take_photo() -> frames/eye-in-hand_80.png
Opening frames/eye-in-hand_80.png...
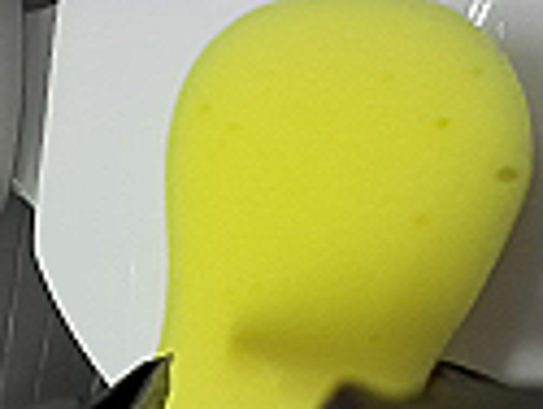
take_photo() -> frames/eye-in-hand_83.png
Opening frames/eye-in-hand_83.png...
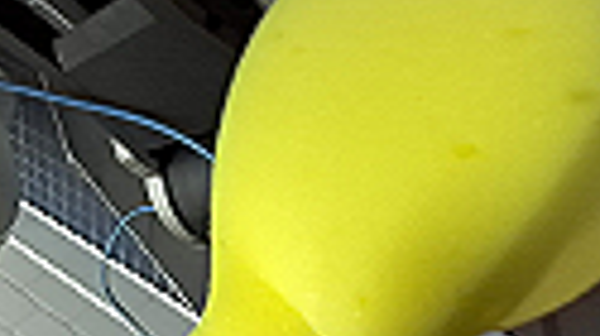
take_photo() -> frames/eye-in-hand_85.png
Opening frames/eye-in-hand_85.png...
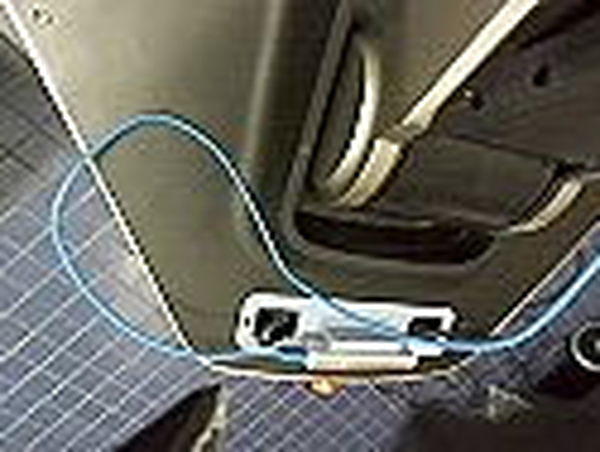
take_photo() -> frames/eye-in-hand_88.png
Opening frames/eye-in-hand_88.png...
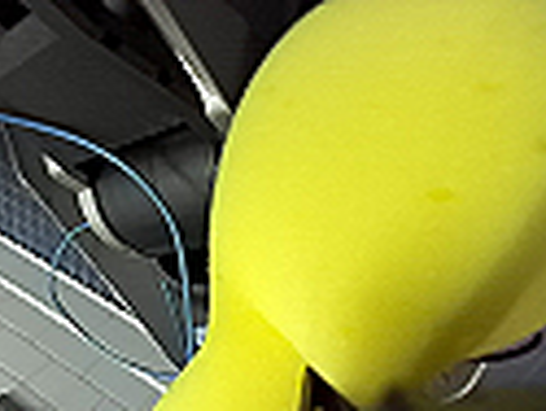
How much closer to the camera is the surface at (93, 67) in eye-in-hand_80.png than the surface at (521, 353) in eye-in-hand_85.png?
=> 84.4 cm.
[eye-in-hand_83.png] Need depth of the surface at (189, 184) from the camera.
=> ~28.6 cm.
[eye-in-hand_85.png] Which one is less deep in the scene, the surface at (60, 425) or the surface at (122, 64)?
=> The surface at (122, 64).
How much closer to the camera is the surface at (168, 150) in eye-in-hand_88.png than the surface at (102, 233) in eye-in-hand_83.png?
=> 77.6 cm.
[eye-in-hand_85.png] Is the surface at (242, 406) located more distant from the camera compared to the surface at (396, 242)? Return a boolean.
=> True
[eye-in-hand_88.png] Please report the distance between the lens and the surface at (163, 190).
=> ~26.2 cm.
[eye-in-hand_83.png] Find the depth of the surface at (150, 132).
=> ~25.3 cm.
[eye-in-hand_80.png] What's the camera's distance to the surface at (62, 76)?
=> ~28.7 cm.
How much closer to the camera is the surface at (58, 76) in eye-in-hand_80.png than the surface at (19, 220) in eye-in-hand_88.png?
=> 77.5 cm.
